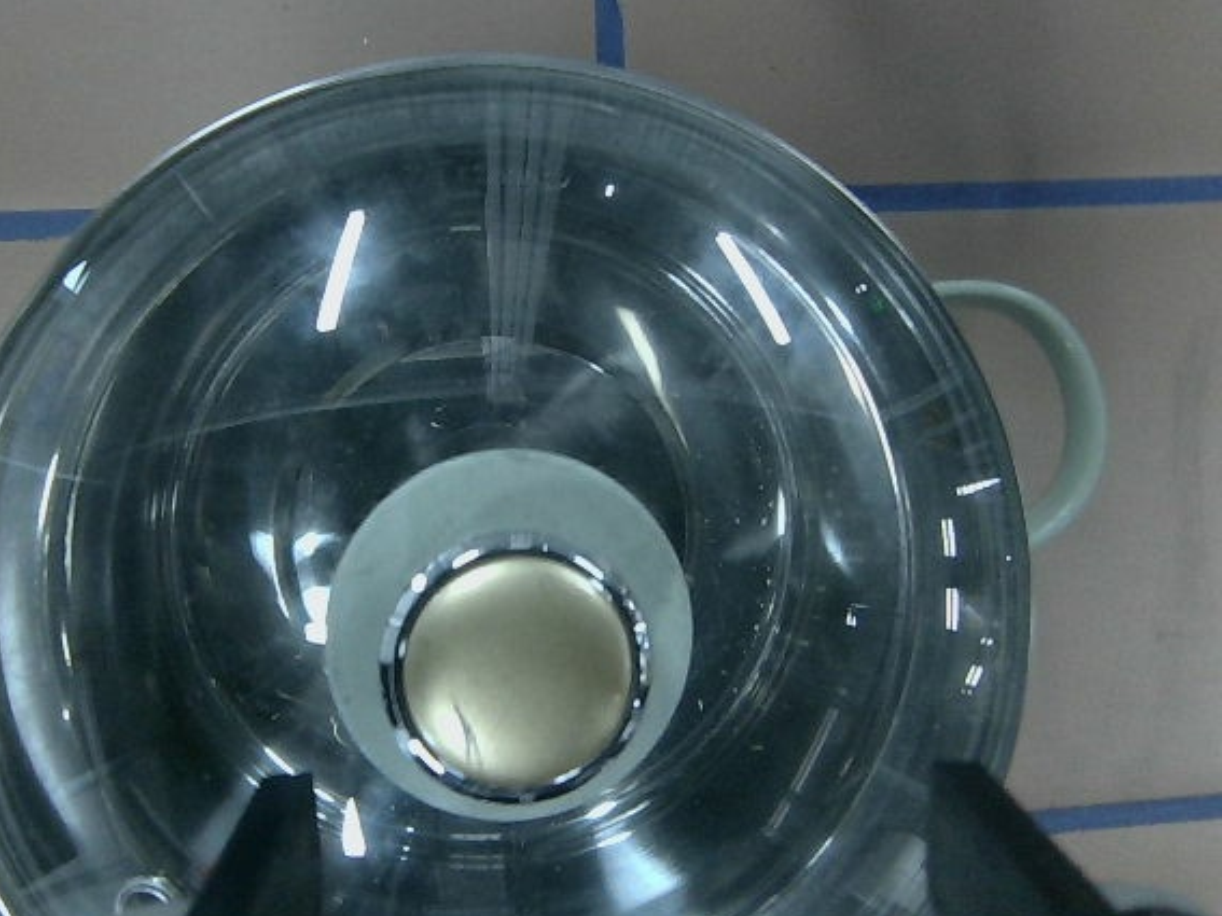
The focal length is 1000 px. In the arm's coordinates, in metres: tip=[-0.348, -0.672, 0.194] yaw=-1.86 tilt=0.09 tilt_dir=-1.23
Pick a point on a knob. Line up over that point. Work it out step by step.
Knob: at (516, 664)
Spot straight below the gripper: (611, 781)
Gap right in the picture ≈ -0.015 m
Gap up in the picture ≈ 0.020 m
Picture right, in the arm's axes = (cos(yaw), sin(yaw)) = (cos(-1.86), sin(-1.86)) = (-0.285, -0.958)
Picture up, in the arm's axes = (-sin(yaw), cos(yaw)) = (0.958, -0.285)
Move = gap right × picture right + gap up × picture up = -0.015 × (-0.285, -0.958) + 0.020 × (0.958, -0.285) = (0.023, 0.009) m
Goal = tip + move = (-0.348, -0.672) + (0.023, 0.009) = (-0.325, -0.663) m
Length of the move = √(0.023² + 0.009²) = 0.025 m
Lined up before the move (within 0.02 m)? 0.025 ≥ 0.02, so no
